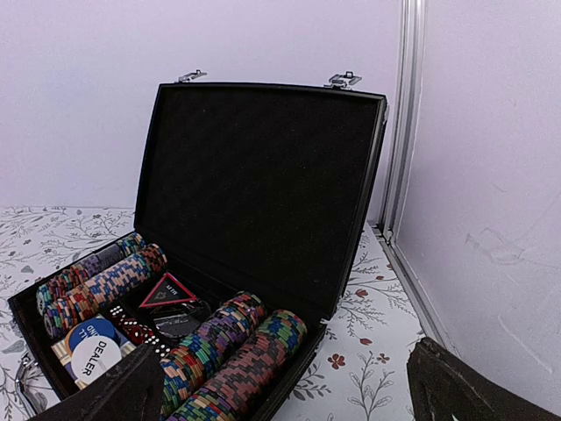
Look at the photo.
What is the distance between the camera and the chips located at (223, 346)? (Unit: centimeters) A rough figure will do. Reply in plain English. The distance between the lens and the chips located at (223, 346) is 22 cm.
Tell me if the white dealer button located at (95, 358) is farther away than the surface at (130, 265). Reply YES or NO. NO.
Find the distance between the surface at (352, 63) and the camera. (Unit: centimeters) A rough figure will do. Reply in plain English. The depth of the surface at (352, 63) is 42 cm.
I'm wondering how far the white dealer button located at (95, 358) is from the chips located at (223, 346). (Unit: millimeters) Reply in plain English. The segment joining the chips located at (223, 346) and the white dealer button located at (95, 358) has a length of 111 mm.
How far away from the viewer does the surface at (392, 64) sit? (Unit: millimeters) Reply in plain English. In camera coordinates, the surface at (392, 64) has a depth of 423 mm.
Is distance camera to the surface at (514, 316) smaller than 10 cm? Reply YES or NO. NO.
